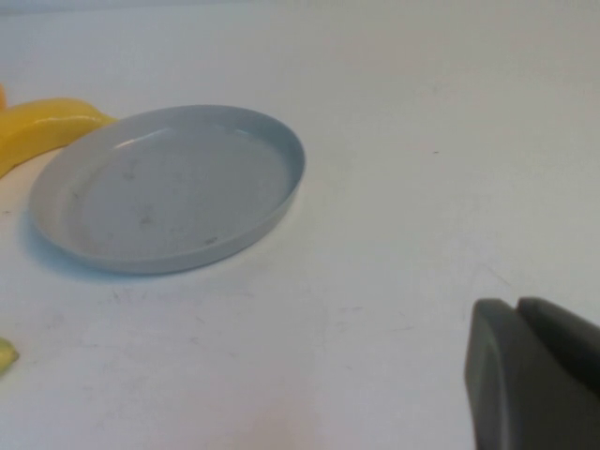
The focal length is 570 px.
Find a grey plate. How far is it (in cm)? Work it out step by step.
Position in the image: (235, 216)
Opposite edges: (28, 219), (305, 163)
Span in pixels = √((305 − 28)² + (219 − 163)²) = 283 px
True span ≈ 19.2 cm
Depth = focal length × true span / span in pixels = 570 × 19.2 / 283 = 38.7 cm
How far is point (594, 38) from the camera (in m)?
0.605
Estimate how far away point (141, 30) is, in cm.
70.5
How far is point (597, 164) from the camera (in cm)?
41.9
